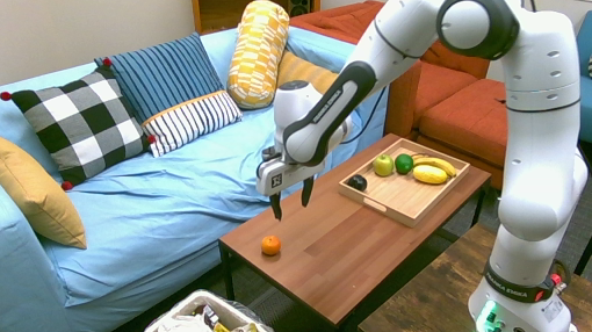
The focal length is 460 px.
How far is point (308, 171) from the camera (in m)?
1.144
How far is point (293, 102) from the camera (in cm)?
98.9
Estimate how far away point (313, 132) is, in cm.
89.5
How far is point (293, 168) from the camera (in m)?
1.106
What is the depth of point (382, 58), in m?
0.811
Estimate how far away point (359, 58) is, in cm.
82.2
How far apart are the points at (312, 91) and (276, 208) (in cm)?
31.5
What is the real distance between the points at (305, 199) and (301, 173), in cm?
9.9
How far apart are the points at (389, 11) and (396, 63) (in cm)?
8.8
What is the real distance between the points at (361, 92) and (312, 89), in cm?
19.5
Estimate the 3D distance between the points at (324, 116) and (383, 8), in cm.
21.7
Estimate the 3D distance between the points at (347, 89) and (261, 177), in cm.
32.8
